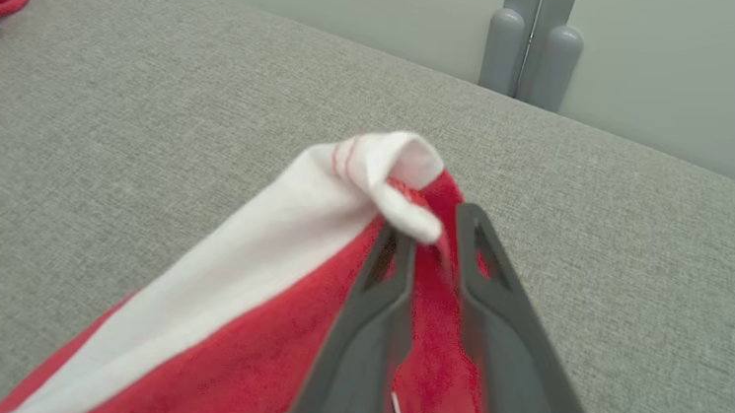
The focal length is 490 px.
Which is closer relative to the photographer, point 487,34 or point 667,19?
point 667,19

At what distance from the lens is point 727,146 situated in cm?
49.1

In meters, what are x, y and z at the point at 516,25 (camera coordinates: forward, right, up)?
(0.518, 0.165, 0.202)

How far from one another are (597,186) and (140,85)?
0.246 m

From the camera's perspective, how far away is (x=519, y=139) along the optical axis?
9.95 inches

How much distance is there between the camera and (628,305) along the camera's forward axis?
0.192m

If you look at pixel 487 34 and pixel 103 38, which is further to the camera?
pixel 487 34

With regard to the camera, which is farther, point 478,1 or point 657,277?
point 478,1

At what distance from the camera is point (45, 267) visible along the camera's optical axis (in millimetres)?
207

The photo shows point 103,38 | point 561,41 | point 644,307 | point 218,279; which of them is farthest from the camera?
point 561,41

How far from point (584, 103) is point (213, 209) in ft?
1.574

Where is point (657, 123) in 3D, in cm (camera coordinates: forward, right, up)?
(51.8, 33.0, 9.4)

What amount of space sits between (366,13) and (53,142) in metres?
0.462

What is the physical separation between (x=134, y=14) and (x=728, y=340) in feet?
1.196

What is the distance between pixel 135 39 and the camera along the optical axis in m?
0.298

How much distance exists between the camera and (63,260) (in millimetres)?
209

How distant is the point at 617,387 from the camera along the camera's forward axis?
17.2 centimetres

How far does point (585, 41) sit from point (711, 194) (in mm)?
321

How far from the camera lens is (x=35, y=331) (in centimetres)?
19.2

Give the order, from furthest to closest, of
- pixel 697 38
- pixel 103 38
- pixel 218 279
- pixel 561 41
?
pixel 561 41, pixel 697 38, pixel 103 38, pixel 218 279

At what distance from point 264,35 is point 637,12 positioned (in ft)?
1.198

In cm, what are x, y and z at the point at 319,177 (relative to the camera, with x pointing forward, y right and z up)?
(11.4, -1.1, 0.7)

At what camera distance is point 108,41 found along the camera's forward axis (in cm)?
29.6
